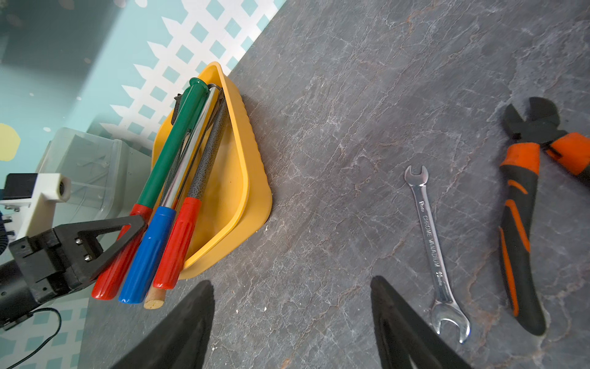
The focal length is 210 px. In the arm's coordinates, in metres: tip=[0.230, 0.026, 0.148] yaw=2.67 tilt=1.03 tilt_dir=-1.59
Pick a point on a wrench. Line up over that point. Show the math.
Wrench: pixel (445, 310)
Going straight down, the gripper lands at: (378, 287)
Offset right in the picture ≈ 0.050 m
Offset up in the picture ≈ -0.015 m
Picture right, in the arm's axes = (cos(yaw), sin(yaw)) = (cos(2.67), sin(2.67)) = (-0.891, 0.454)
Picture up, in the arm's axes = (-sin(yaw), cos(yaw)) = (-0.454, -0.891)
Move = offset right × picture right + offset up × picture up = 0.050 × (-0.891, 0.454) + (-0.015) × (-0.454, -0.891) = (-0.038, 0.036) m
New position = tip + move = (0.230, 0.026) + (-0.038, 0.036) = (0.192, 0.062) m
Distance to move = √((-0.038)² + 0.036²) = 0.052 m
Lined up before moving (within 0.02 m)? 0.052 ≥ 0.02, so no
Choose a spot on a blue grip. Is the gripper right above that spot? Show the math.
Blue grip: pixel (146, 262)
Going straight down, the gripper lands at: (378, 287)
Offset right in the picture ≈ -0.244 m
Offset up in the picture ≈ 0.021 m
Picture right, in the arm's axes = (cos(yaw), sin(yaw)) = (cos(2.67), sin(2.67)) = (-0.891, 0.454)
Picture up, in the arm's axes = (-sin(yaw), cos(yaw)) = (-0.454, -0.891)
Move = offset right × picture right + offset up × picture up = -0.244 × (-0.891, 0.454) + 0.021 × (-0.454, -0.891) = (0.208, -0.129) m
New position = tip + move = (0.230, 0.026) + (0.208, -0.129) = (0.438, -0.103) m
Distance to move = √(0.208² + (-0.129)²) = 0.245 m
Lined up (within 0.02 m)? 0.245 ≥ 0.02, so no
